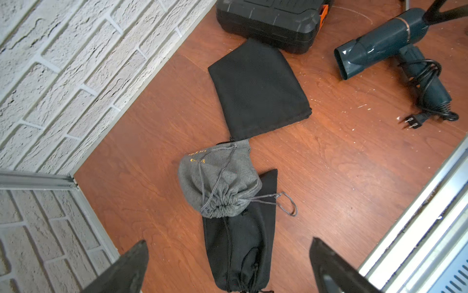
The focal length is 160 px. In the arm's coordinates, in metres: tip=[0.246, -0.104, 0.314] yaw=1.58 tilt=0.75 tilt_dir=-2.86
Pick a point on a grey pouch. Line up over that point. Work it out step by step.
Grey pouch: at (217, 177)
Going straight down, the gripper lands at: (259, 210)
Gap right in the picture ≈ -0.060 m
Gap up in the picture ≈ 0.052 m
Picture right, in the arm's axes = (cos(yaw), sin(yaw)) = (cos(1.58), sin(1.58)) = (-0.009, 1.000)
Picture up, in the arm's axes = (-sin(yaw), cos(yaw)) = (-1.000, -0.009)
Move = gap right × picture right + gap up × picture up = -0.060 × (-0.009, 1.000) + 0.052 × (-1.000, -0.009) = (-0.051, -0.060) m
Goal = tip + move = (0.246, -0.104) + (-0.051, -0.060) = (0.195, -0.164) m
Distance to move = √((-0.051)² + (-0.060)²) = 0.079 m
Lined up before the move (within 0.02 m)? 0.079 ≥ 0.02, so no
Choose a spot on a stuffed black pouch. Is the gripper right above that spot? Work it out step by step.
Stuffed black pouch: at (238, 243)
Going straight down, the gripper lands at: (259, 210)
Gap right in the picture ≈ -0.042 m
Gap up in the picture ≈ -0.056 m
Picture right, in the arm's axes = (cos(yaw), sin(yaw)) = (cos(1.58), sin(1.58)) = (-0.009, 1.000)
Picture up, in the arm's axes = (-sin(yaw), cos(yaw)) = (-1.000, -0.009)
Move = gap right × picture right + gap up × picture up = -0.042 × (-0.009, 1.000) + (-0.056) × (-1.000, -0.009) = (0.056, -0.041) m
Goal = tip + move = (0.246, -0.104) + (0.056, -0.041) = (0.302, -0.145) m
Distance to move = √(0.056² + (-0.041)²) = 0.069 m
Lined up (within 0.02 m)? 0.069 ≥ 0.02, so no
